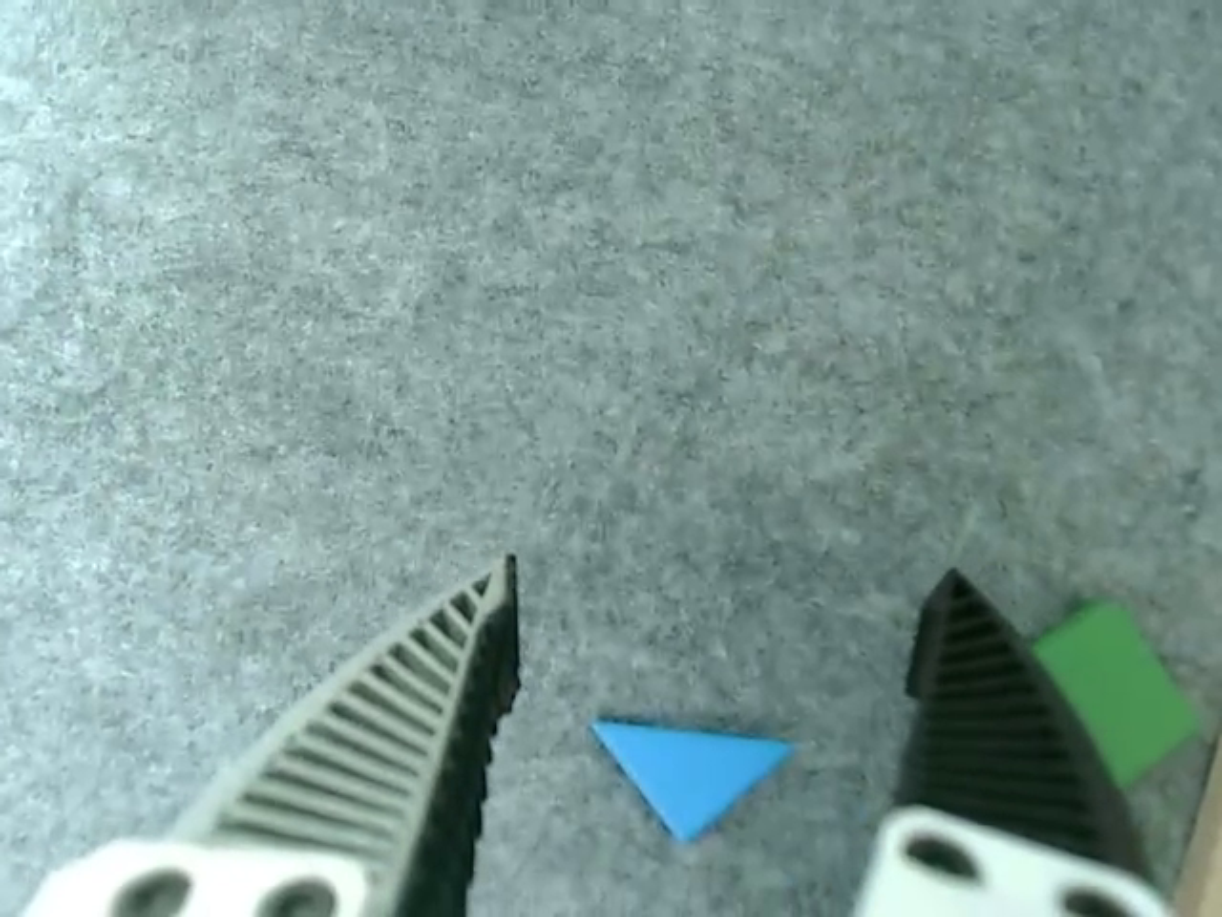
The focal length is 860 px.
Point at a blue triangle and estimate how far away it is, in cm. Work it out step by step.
Position in the image: (692, 770)
Edges: (680, 839), (692, 731)
Apparent span = √((692 - 680)² + (839 - 731)²) = 109 px
Actual span ≈ 2.1 cm
Distance from the camera = focal length × actual span / apparent span = 860 × 2.1 / 109 = 16.6 cm
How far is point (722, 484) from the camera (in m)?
0.194
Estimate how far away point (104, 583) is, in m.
0.183
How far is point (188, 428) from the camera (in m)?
0.186
